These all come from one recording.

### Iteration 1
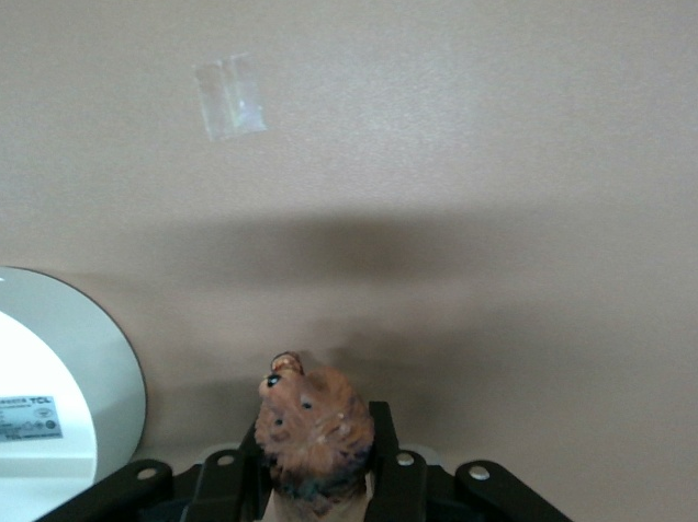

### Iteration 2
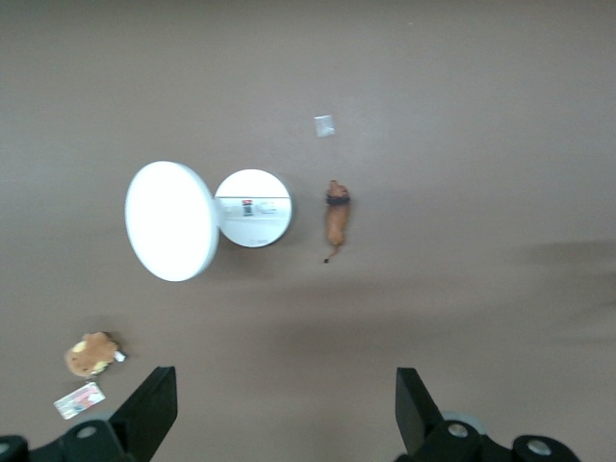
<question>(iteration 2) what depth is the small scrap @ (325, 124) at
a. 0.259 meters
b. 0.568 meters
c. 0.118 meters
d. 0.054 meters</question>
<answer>b</answer>
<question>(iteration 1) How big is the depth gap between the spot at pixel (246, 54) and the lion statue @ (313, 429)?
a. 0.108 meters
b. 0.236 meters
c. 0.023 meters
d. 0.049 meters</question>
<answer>d</answer>
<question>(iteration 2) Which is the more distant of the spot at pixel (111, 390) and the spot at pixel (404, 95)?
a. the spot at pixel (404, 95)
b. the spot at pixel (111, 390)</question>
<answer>b</answer>
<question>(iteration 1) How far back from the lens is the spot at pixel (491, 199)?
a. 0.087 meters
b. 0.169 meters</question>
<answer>b</answer>
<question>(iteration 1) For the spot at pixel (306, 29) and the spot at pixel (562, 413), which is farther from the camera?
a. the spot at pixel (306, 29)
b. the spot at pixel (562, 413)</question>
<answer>b</answer>
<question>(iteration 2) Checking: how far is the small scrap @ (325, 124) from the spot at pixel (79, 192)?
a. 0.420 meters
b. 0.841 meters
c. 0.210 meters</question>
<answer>a</answer>
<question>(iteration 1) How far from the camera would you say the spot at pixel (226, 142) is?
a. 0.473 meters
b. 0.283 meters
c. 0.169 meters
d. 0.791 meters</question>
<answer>c</answer>
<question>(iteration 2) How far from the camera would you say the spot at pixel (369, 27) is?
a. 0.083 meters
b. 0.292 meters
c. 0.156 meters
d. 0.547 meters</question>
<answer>d</answer>
